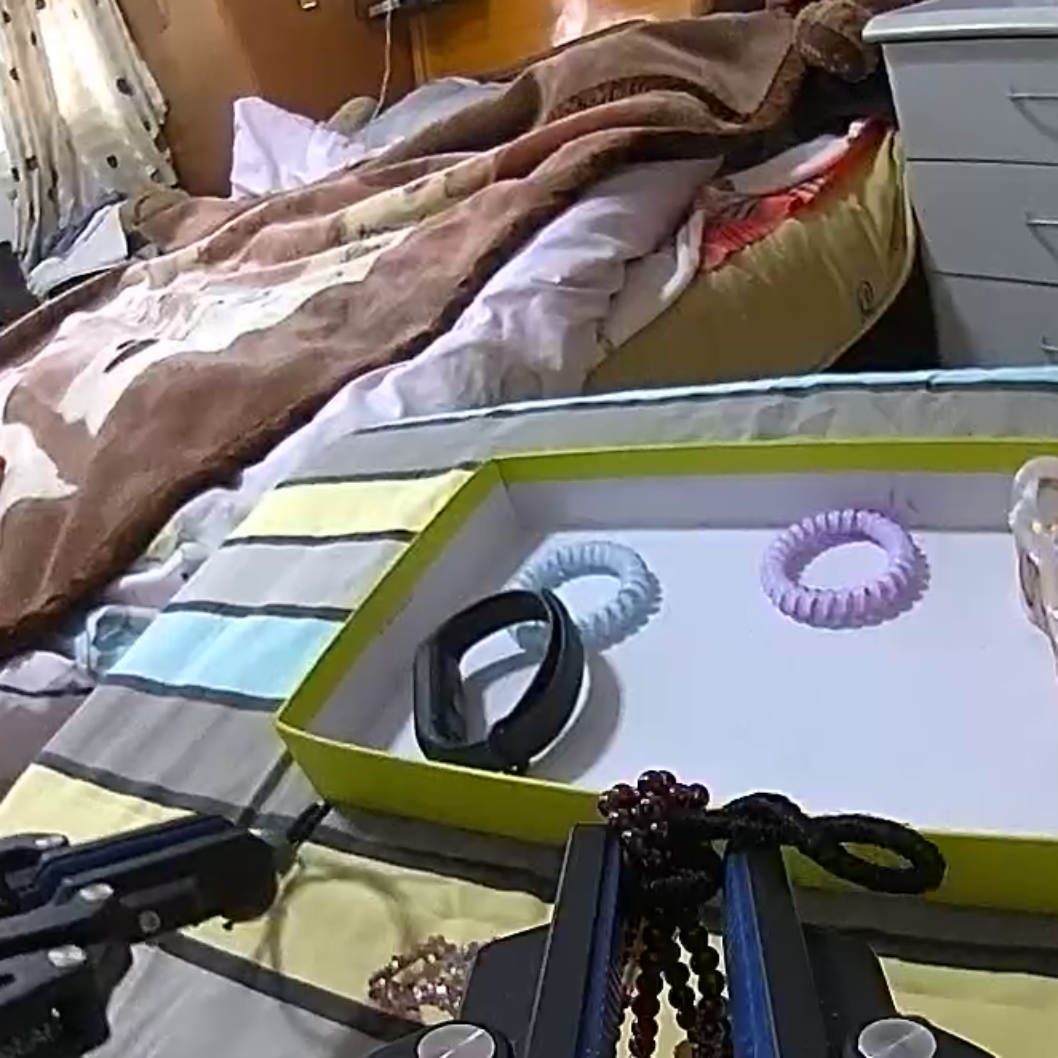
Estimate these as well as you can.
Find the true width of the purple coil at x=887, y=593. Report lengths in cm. The purple coil at x=887, y=593: about 5.3 centimeters.
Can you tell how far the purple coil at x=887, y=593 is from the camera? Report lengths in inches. The depth is 11.7 inches.
